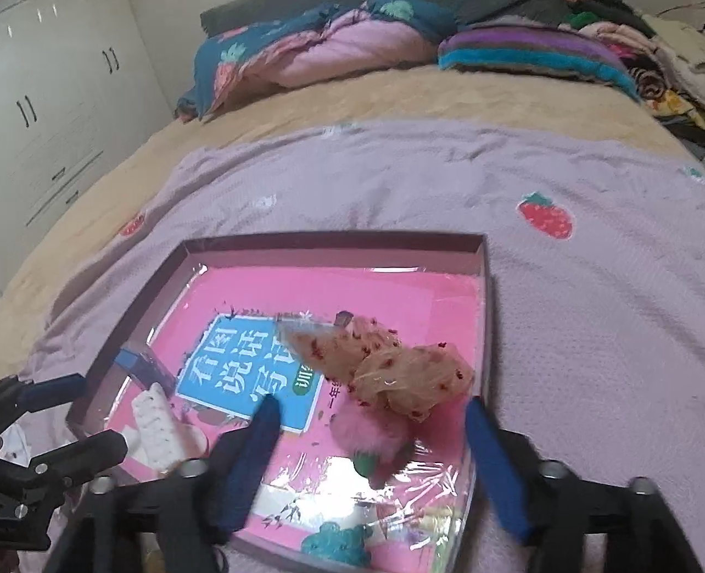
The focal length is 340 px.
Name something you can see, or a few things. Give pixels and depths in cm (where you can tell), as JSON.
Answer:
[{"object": "shallow box", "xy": [331, 241], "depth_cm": 28.1}, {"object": "white wavy comb", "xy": [155, 428], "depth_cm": 16.9}, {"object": "wardrobe", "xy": [18, 93]}, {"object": "beige red-speckled scrunchie", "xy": [397, 373], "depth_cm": 12.9}]

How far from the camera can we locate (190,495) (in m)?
0.061

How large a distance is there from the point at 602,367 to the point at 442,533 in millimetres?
141

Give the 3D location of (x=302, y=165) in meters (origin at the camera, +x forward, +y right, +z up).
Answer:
(0.450, -0.071, 0.170)

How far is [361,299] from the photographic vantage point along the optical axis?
0.261m

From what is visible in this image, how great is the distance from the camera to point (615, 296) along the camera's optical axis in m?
0.197

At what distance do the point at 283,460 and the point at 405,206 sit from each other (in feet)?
0.833

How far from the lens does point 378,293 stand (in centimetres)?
26.2

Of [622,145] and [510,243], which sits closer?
[510,243]

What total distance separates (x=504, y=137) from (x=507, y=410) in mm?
398

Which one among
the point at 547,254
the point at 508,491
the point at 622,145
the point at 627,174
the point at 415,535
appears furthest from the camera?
the point at 622,145

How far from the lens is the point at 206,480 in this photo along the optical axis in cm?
6.7

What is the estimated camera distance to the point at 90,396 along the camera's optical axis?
222 millimetres

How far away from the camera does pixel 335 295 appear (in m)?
0.270

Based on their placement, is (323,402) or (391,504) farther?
(323,402)

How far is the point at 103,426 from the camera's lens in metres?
0.225

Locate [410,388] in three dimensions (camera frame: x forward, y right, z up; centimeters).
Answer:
(13.0, 2.3, -4.1)

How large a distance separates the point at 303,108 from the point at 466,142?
53.4cm
